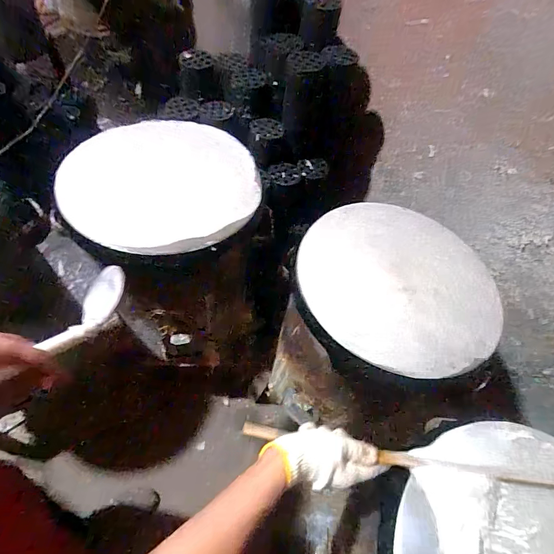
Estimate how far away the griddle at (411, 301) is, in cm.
62.4
